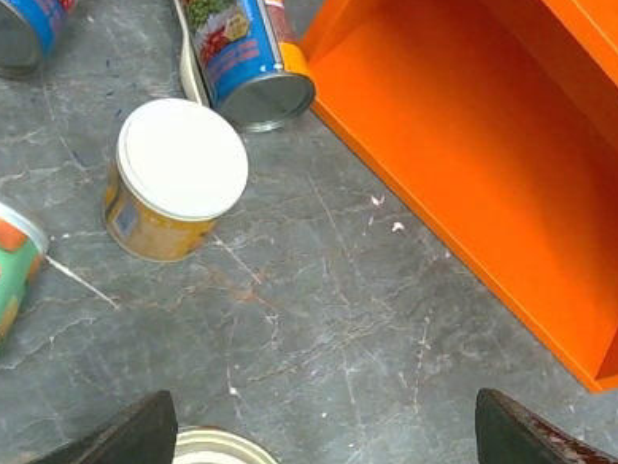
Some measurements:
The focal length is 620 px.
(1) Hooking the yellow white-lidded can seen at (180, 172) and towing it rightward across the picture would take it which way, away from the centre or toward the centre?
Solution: toward the centre
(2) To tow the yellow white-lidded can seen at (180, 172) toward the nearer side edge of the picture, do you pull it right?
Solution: no
